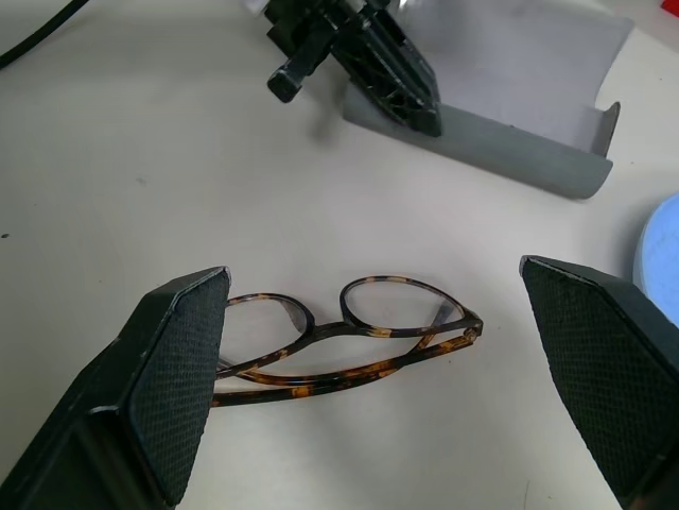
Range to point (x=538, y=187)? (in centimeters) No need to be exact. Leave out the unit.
24
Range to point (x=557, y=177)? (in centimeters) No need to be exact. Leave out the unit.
23
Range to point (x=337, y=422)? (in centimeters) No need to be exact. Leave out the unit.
16
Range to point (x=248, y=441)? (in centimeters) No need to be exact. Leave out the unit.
15
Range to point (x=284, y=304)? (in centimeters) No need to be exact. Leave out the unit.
18
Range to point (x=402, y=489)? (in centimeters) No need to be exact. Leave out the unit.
15
